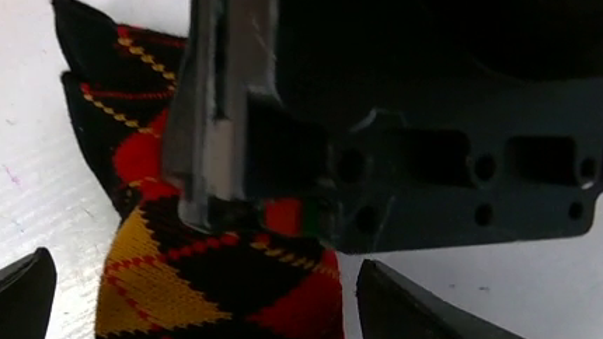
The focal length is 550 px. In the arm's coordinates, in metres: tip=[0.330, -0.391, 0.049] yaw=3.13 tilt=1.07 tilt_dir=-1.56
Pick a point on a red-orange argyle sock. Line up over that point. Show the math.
Red-orange argyle sock: pixel (227, 306)
Where the gripper would land: (206, 269)
Offset right in the image ≈ 0.007 m
Offset up in the image ≈ -0.009 m
Image right, in the arm's axes = (cos(yaw), sin(yaw)) = (cos(3.13), sin(3.13)) = (-1.000, 0.012)
Image up, in the arm's axes = (-sin(yaw), cos(yaw)) = (-0.012, -1.000)
Move = offset right × image right + offset up × image up = 0.007 × (-1.000, 0.012) + (-0.009) × (-0.012, -1.000) = (-0.007, 0.009) m
Target = tip + move = (0.330, -0.391) + (-0.007, 0.009) = (0.323, -0.382) m
Length of the move = √((-0.007)² + 0.009²) = 0.011 m
Lined up to begin with (within 0.02 m)? 0.011 < 0.02, so yes
